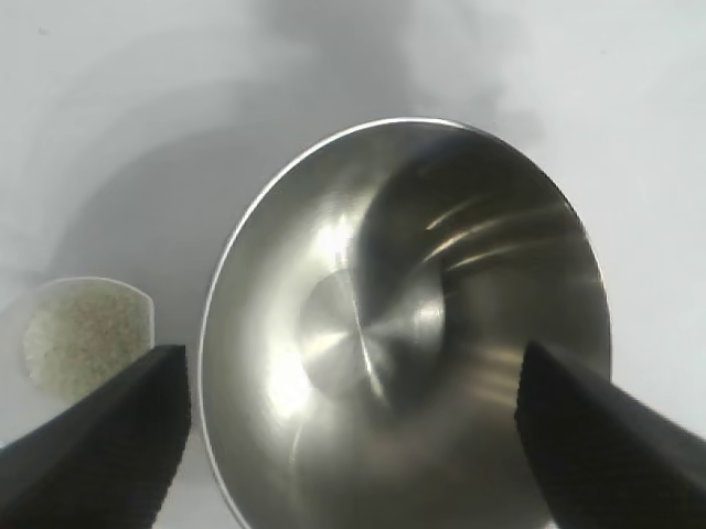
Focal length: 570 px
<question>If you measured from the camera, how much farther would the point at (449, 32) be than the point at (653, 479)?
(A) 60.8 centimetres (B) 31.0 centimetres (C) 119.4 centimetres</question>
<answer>B</answer>
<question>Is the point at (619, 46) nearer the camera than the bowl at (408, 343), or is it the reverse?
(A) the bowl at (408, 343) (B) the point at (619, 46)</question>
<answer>A</answer>
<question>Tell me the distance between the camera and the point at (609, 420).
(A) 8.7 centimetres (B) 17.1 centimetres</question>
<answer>A</answer>
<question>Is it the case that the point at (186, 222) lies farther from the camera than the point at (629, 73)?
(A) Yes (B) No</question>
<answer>B</answer>
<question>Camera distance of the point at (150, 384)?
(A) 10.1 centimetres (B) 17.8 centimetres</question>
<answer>A</answer>
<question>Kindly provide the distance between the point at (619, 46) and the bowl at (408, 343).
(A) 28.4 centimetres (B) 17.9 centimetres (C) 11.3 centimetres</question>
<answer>A</answer>
